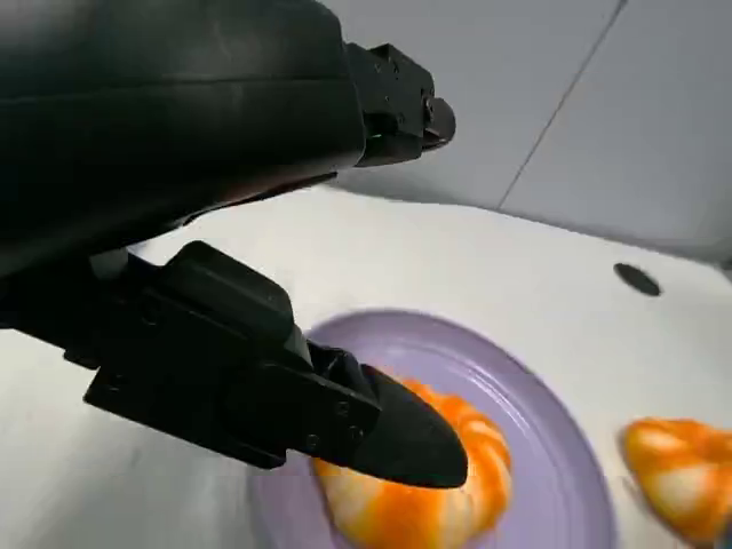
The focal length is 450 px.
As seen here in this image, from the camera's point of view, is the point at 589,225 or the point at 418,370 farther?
the point at 589,225

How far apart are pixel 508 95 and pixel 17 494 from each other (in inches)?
17.31

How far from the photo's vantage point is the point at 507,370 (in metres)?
0.293

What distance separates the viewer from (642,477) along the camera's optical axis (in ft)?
0.886

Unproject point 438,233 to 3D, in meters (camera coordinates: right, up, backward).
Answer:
(0.065, 0.042, -0.444)

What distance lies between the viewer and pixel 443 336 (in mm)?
304

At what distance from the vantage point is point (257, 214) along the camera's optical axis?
39.6cm

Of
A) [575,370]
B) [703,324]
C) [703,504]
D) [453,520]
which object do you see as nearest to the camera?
[453,520]

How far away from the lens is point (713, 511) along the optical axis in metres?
0.240

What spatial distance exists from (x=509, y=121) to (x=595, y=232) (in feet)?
0.595

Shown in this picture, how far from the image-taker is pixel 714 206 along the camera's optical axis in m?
0.491

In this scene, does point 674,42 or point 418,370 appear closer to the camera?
point 418,370

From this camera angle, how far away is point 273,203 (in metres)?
0.415

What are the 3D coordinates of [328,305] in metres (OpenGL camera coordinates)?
(-0.031, -0.022, -0.328)

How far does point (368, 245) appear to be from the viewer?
1.315 ft

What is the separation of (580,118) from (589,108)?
1.2cm

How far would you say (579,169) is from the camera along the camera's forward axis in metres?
0.461

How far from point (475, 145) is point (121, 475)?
391mm

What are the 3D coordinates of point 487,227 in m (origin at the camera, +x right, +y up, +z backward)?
(0.122, 0.052, -0.478)

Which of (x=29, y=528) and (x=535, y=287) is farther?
(x=535, y=287)

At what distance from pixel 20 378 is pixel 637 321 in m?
0.463

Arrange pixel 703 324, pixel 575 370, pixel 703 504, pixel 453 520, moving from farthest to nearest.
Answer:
pixel 703 324
pixel 575 370
pixel 703 504
pixel 453 520

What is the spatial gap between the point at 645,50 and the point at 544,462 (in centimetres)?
35.4
